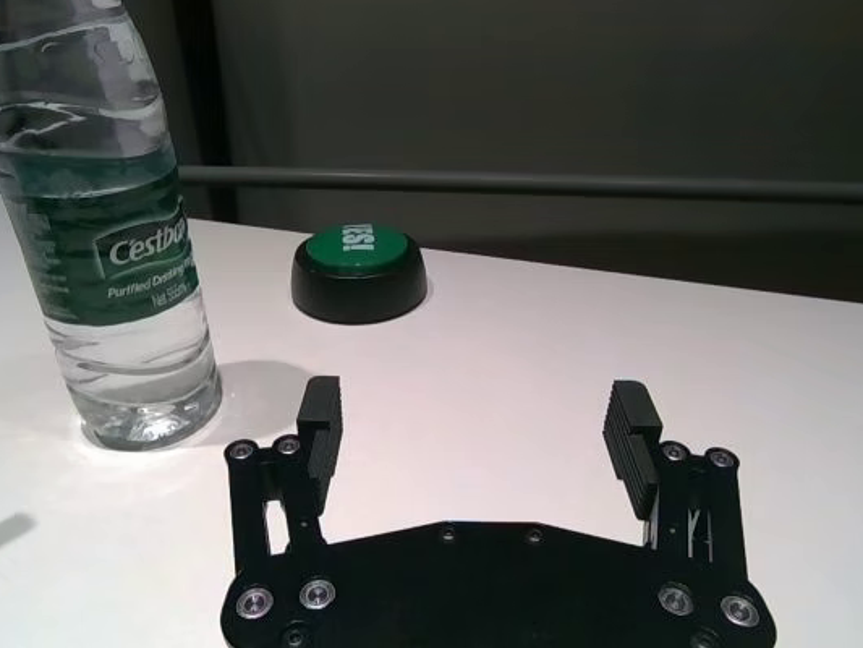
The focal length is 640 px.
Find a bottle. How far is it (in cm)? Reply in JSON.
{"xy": [70, 117], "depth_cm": 20.7}
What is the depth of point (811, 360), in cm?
33.9
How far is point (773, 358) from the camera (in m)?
0.341
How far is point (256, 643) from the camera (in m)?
0.095
